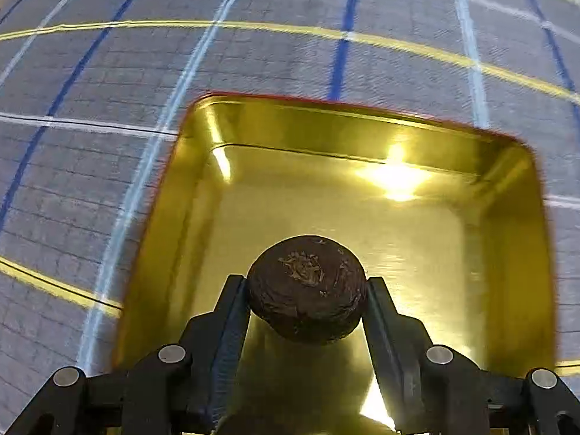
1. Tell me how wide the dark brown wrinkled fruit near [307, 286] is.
~3.7 centimeters
